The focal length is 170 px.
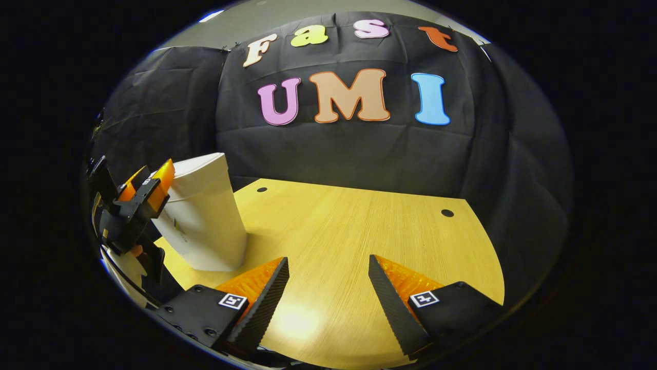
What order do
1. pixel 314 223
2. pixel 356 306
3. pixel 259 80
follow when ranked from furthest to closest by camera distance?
pixel 259 80 > pixel 314 223 > pixel 356 306

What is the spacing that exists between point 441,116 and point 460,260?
2.011 ft

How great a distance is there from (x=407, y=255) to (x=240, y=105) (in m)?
1.197

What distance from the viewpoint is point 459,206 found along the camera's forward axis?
1.764ft

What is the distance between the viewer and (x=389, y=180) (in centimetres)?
71.2

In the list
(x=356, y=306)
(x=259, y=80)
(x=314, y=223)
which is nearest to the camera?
(x=356, y=306)

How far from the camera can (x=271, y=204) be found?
653mm

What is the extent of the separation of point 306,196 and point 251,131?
587 millimetres

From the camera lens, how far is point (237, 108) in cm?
82.6

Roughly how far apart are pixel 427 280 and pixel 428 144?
2.244 feet

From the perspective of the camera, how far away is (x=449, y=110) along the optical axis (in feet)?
1.516

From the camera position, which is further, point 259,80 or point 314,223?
point 259,80

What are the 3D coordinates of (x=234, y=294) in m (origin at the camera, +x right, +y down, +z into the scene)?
(-0.058, 0.068, 0.081)

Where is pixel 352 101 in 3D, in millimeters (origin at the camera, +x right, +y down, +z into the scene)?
(120, -486, 606)

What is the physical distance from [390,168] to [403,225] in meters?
0.327

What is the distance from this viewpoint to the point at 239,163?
3.266 feet

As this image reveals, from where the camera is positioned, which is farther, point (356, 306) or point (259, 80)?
point (259, 80)

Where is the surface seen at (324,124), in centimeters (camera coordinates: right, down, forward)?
(0.1, -39.6, 70.2)

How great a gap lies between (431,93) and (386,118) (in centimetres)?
26.0

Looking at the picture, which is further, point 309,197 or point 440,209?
point 309,197

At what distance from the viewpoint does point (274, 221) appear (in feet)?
1.791

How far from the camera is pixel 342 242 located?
437 mm

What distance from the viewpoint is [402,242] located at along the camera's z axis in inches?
16.20
